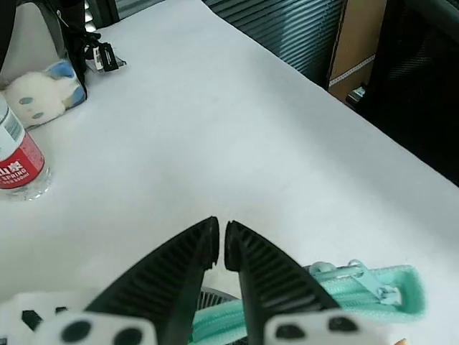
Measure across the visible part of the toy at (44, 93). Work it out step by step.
Actual size: about 7.0 cm
Edge pixels: (33, 71), (56, 117)
Size in the image = sqrt((56 - 33)^2 + (117 - 71)^2) = 51 px
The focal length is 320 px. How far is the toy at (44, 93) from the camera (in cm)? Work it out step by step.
Distance = focal length * actual size / size in the image = 320 * 7.0 / 51 = 43.9 cm
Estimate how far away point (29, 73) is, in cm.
40.7
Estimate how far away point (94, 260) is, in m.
0.362
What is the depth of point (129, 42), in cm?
56.1
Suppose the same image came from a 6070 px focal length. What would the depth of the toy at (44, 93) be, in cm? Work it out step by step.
Distance = focal length * actual size / size in the image = 6070 * 7.0 / 51 = 833.1 cm
